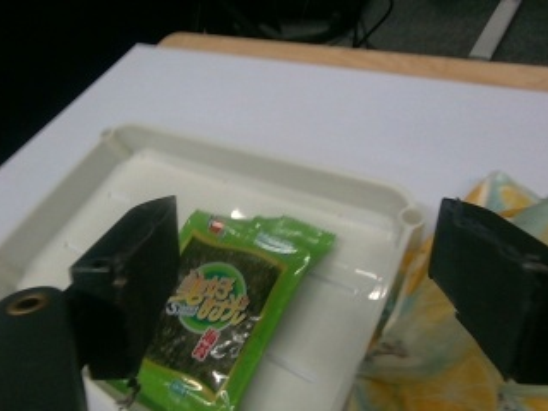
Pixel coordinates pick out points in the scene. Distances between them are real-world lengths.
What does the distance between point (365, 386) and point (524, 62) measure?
1.436 meters

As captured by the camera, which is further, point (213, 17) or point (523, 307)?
point (213, 17)

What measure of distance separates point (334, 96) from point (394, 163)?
0.360 ft

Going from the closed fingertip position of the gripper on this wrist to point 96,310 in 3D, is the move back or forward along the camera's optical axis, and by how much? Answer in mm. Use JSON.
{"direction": "back", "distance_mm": 48}

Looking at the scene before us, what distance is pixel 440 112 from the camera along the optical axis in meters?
0.338

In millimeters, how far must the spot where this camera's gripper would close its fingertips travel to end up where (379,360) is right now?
53

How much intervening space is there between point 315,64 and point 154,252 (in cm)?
42.6

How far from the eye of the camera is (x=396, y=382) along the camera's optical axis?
0.119m

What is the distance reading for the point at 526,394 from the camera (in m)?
0.195

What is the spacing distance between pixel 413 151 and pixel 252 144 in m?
0.151

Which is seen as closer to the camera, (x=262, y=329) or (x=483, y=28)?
(x=262, y=329)

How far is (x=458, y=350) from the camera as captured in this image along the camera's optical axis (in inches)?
4.83

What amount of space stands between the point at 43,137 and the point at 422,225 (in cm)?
47.1

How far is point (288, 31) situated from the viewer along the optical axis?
152.2cm

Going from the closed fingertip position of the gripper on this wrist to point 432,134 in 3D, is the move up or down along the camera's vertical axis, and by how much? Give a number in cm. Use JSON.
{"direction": "up", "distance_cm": 6.8}

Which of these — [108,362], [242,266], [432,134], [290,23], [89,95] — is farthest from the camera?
[290,23]

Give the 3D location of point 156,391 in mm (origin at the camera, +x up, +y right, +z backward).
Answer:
(-115, -73, -228)

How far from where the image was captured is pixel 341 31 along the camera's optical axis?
1.599 meters

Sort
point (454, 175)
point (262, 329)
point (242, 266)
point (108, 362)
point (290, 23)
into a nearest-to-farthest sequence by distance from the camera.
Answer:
point (108, 362)
point (262, 329)
point (242, 266)
point (454, 175)
point (290, 23)

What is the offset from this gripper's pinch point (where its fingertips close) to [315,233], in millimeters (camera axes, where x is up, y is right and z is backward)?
(-14, 24, -161)

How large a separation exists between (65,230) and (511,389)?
14.78 inches

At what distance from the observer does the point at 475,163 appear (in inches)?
11.75

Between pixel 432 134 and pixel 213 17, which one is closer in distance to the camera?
pixel 432 134

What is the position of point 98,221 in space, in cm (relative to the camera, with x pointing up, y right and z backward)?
(-1.6, -17.1, -35.9)

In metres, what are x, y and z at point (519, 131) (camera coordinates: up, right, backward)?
(0.061, 0.201, -0.306)

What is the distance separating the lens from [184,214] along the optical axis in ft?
1.107

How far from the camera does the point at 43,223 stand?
348 mm
